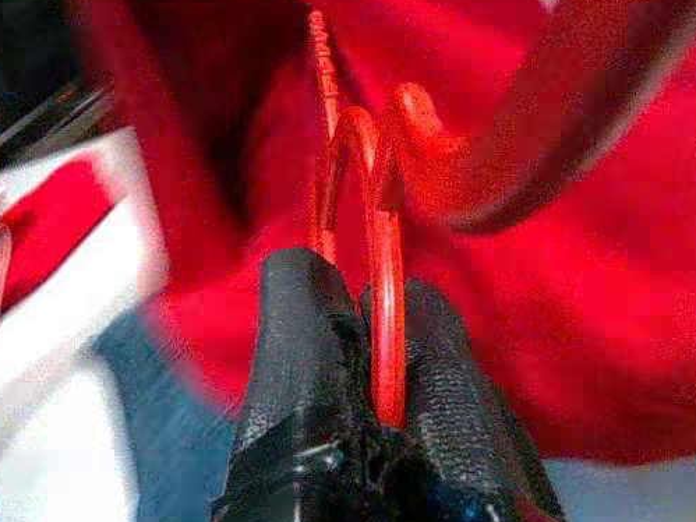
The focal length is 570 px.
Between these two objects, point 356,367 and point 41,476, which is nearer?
point 356,367

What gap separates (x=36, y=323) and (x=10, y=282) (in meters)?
0.096

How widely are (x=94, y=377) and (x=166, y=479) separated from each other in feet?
0.502

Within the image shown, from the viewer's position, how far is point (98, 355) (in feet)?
1.136

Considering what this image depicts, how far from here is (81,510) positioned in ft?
0.934

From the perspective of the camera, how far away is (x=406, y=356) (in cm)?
6.8

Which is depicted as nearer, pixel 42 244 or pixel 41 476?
pixel 41 476

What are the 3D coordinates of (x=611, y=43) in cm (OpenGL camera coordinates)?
(2.0, 1.7, -4.4)

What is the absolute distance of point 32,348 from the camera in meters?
0.441

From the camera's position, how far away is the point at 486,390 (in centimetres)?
6.5

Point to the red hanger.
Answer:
(388, 212)

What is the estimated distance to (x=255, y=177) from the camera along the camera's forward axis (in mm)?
206

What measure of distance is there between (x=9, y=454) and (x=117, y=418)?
3.86 inches

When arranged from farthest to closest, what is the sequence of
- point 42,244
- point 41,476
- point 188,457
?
point 42,244, point 41,476, point 188,457

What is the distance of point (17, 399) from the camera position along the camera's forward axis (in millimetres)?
391

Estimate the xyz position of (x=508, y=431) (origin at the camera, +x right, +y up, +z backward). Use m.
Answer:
(0.017, -0.018, -0.062)

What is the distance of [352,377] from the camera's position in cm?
6.4

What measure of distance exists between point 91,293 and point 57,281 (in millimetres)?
77
